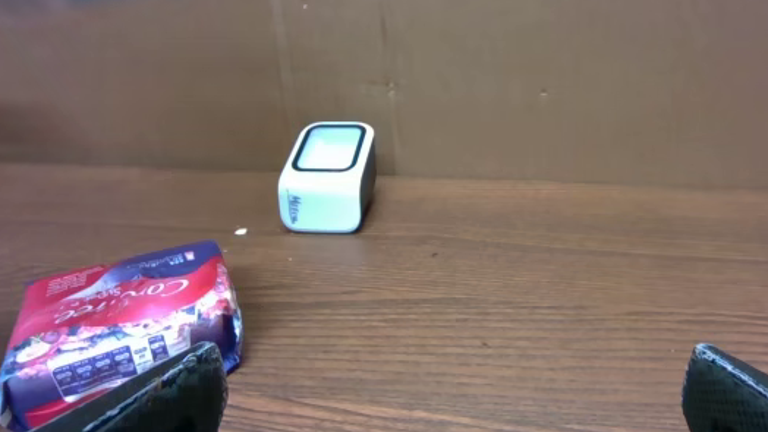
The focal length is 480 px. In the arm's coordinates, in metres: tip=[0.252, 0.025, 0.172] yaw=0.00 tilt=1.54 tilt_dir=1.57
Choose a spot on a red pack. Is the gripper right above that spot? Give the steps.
Red pack: at (112, 317)
Spot straight below the gripper: below the image
Gap right in the image ≈ -0.223 m
Gap up in the image ≈ 0.166 m
Image right, in the arm's axes = (cos(yaw), sin(yaw)) = (cos(0.00), sin(0.00)) = (1.000, 0.000)
Image up, in the arm's axes = (-sin(yaw), cos(yaw)) = (0.000, 1.000)
Move = gap right × image right + gap up × image up = -0.223 × (1.000, 0.000) + 0.166 × (0.000, 1.000) = (-0.223, 0.166) m
New position = tip + move = (0.252, 0.025) + (-0.223, 0.166) = (0.029, 0.191) m
Distance to move = √((-0.223)² + 0.166²) = 0.278 m
Lined up (within 0.02 m)? 0.278 ≥ 0.02, so no
